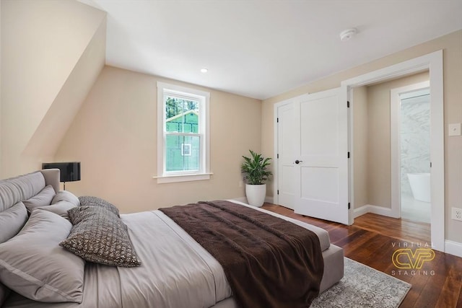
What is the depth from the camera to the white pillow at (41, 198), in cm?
136.2
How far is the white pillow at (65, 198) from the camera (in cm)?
157.7
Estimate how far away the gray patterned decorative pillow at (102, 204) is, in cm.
173.7
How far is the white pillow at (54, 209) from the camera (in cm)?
130.1
